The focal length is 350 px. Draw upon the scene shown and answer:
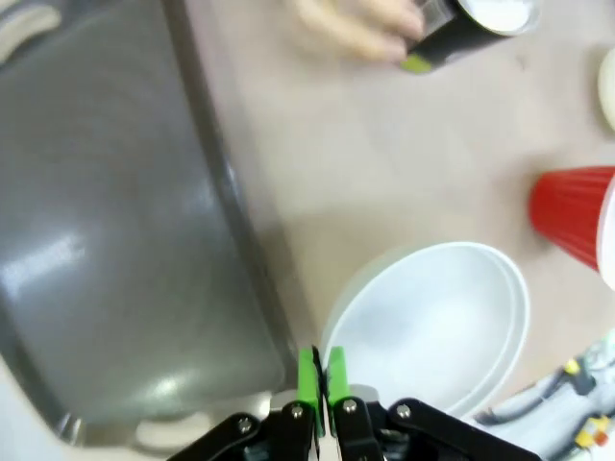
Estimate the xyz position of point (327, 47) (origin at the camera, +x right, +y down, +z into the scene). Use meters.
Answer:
(0.020, -0.137, 0.224)

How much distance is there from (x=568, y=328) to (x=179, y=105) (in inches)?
18.85

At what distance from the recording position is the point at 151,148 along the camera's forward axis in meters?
0.216

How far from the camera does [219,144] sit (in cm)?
22.9

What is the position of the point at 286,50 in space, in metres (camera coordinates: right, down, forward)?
(-0.009, -0.131, 0.220)

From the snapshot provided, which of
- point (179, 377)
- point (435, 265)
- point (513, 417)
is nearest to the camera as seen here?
point (435, 265)

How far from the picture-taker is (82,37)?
0.182 meters

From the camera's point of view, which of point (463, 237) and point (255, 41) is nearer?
point (255, 41)

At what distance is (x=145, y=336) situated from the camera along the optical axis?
0.251m

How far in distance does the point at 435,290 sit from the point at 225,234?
149 mm

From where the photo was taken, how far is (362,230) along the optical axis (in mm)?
271

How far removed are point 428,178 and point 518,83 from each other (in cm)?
14.2

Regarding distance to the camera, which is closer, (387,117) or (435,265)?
(435,265)

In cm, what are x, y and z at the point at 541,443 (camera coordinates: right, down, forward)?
(51.2, 43.5, 51.6)

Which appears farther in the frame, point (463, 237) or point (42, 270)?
point (463, 237)

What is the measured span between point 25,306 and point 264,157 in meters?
0.238

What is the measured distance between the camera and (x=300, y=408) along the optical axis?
10.8 cm

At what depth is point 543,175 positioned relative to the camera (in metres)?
0.285

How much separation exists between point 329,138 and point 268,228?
79 mm

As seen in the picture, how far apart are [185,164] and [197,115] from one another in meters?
0.034

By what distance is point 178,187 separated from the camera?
228 millimetres

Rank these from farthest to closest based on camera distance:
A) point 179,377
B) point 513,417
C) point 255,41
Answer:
point 513,417, point 179,377, point 255,41

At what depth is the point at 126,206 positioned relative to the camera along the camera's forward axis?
0.222 m
